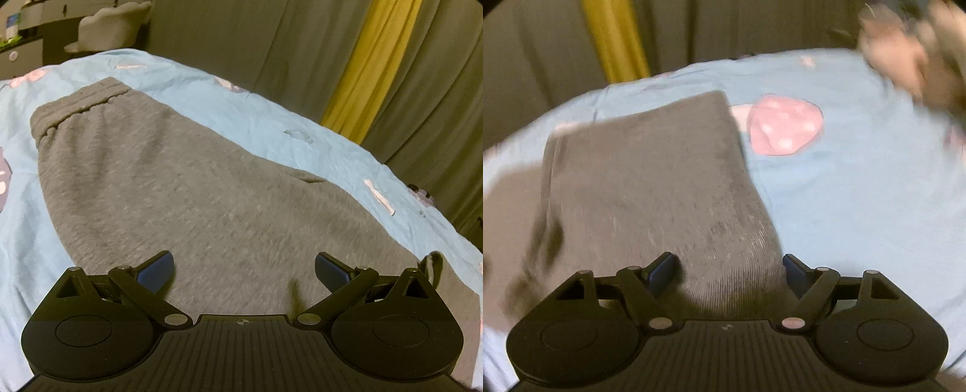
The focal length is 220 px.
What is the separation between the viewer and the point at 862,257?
0.179 m

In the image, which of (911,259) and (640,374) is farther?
(911,259)

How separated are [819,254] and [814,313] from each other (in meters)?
0.138

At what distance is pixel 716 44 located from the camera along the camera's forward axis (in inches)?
38.42

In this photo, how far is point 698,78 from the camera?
18.27 inches

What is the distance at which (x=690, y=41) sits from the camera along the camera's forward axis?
927 millimetres

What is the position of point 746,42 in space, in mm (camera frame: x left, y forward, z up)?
(-100, 1000, 904)

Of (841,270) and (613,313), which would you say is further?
(841,270)

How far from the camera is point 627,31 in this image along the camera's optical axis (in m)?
0.720

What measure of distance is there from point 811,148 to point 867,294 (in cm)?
24.4

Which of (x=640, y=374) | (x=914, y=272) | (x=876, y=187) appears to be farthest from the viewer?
(x=876, y=187)

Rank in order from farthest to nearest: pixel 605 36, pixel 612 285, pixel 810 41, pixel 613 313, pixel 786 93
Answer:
pixel 810 41, pixel 605 36, pixel 786 93, pixel 612 285, pixel 613 313

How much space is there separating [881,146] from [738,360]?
353 mm

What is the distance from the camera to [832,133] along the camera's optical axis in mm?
298

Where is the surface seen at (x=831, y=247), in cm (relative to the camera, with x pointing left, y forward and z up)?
(-9.7, 19.0, -4.0)

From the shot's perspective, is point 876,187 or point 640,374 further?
point 876,187

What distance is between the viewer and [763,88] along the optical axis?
0.401m

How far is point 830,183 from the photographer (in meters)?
0.240

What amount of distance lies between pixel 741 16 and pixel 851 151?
1.110 meters

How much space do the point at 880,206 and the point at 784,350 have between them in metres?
0.230

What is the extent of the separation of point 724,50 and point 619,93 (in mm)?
818

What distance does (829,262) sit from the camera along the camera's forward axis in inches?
7.16

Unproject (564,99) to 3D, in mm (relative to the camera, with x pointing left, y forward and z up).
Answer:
(910, 894, 590)
